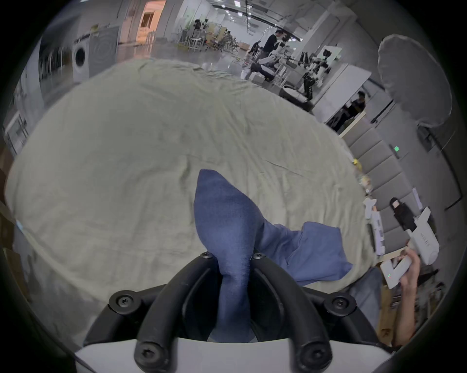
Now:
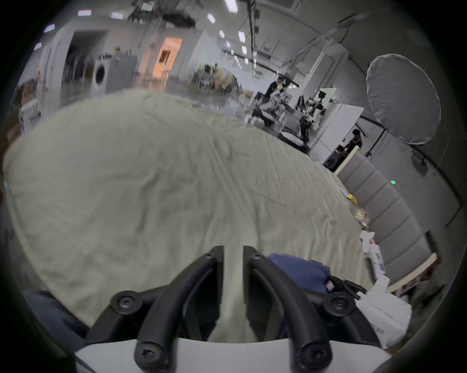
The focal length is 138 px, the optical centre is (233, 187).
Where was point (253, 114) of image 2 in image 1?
[252, 69]
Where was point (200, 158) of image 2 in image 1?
[222, 134]
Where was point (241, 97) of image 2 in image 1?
[236, 50]
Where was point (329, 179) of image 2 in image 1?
[336, 144]
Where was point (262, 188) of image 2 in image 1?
[281, 160]
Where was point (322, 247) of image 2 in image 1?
[332, 213]
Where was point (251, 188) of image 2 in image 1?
[273, 161]
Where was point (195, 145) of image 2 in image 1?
[213, 119]
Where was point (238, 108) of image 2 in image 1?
[233, 62]
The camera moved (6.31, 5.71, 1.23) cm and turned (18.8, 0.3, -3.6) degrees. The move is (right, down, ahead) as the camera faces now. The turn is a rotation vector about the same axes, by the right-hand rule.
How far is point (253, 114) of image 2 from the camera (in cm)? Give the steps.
In image 1: (252, 69)
Lens distortion: too large to triangulate
Estimated depth ≈ 356.8 cm
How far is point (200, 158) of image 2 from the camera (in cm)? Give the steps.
In image 1: (222, 134)
Lens distortion: small
Without the rotation = (222, 134) rotated by (-18.8, -0.3, 3.6) degrees = (224, 181)
Shift in x = 224 - 200 = 24 px
Pixels from centre = 224 - 233 = -9 px
Depth = (focal length · move right - pixels from centre · move ahead) / shift = (138 · 6.31 - (-9) · 1.23) / 24 = (870.78 - (-11.07)) / 24 = 881.85 / 24 = 36.7 cm
